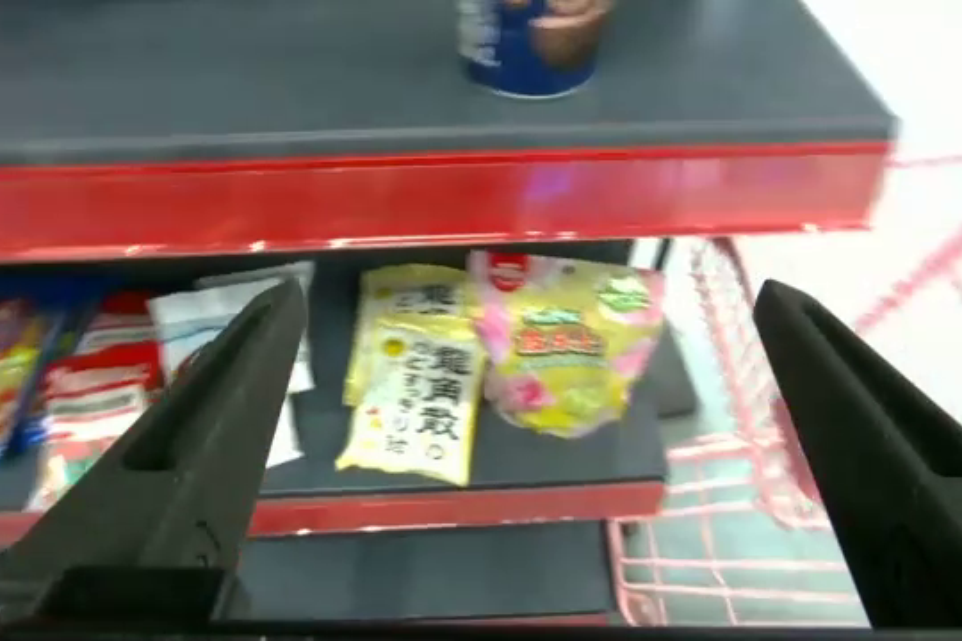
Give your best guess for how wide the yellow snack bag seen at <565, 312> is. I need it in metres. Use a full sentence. From the image, the width of the yellow snack bag seen at <565, 312> is estimated at 0.151m.
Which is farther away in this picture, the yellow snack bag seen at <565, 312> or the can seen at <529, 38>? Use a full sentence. Of the yellow snack bag seen at <565, 312> and the can seen at <529, 38>, the one sitting further away is the yellow snack bag.
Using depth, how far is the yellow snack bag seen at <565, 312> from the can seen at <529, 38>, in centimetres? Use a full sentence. From the yellow snack bag seen at <565, 312> to the can seen at <529, 38> it is 29.6cm.
